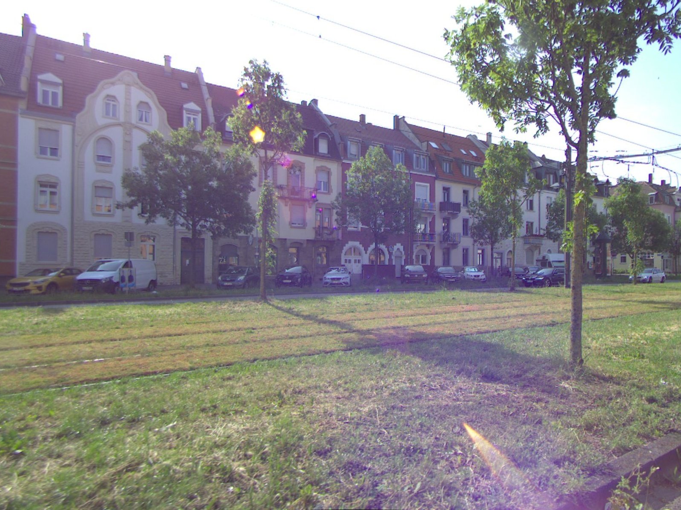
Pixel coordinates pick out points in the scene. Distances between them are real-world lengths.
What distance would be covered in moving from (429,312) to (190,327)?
624 centimetres

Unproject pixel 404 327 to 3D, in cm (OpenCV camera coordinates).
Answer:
(140, 152, 910)

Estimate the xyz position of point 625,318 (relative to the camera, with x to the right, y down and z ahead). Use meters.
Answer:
(7.17, 1.55, 10.23)

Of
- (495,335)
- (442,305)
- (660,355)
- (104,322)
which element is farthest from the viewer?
(442,305)

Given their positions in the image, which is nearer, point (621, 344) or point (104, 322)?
point (621, 344)

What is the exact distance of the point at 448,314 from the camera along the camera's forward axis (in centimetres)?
1114

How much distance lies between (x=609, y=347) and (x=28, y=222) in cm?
3283

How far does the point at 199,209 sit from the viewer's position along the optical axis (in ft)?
75.4

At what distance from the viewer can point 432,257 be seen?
46.0 metres

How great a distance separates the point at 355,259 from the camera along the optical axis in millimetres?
41094

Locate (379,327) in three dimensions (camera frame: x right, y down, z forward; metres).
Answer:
(0.86, 1.52, 9.11)

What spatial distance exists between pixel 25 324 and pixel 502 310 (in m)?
11.8

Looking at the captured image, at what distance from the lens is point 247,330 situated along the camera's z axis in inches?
334

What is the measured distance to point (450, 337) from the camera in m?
7.75

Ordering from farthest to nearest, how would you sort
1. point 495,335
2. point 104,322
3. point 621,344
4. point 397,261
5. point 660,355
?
point 397,261 > point 104,322 > point 495,335 > point 621,344 > point 660,355

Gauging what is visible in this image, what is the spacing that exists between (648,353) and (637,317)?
208 inches

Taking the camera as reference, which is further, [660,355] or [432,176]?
[432,176]

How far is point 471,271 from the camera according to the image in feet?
110

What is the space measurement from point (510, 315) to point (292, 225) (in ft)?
89.5

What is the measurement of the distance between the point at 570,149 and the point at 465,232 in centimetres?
4574

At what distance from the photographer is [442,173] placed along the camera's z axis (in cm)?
4665

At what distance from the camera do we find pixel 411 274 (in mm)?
30356

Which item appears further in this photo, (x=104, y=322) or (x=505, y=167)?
(x=505, y=167)
